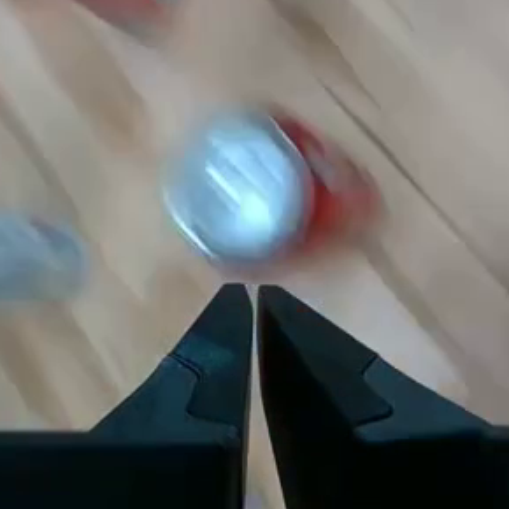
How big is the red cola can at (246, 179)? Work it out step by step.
Physical size ≈ 6.3 cm
Edge pixels: (196, 135), (321, 245)
Size in pixels = sqrt((321 - 196)^2 + (245 - 135)^2) = 167 px
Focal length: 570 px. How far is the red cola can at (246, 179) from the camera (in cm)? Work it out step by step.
Depth = focal length * physical size / size in pixels = 570 * 6.3 / 167 = 21.5 cm
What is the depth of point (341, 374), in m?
0.07
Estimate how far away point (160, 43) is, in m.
0.37
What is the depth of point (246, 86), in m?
0.34
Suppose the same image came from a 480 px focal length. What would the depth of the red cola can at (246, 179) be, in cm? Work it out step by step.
Depth = focal length * physical size / size in pixels = 480 * 6.3 / 167 = 18.1 cm
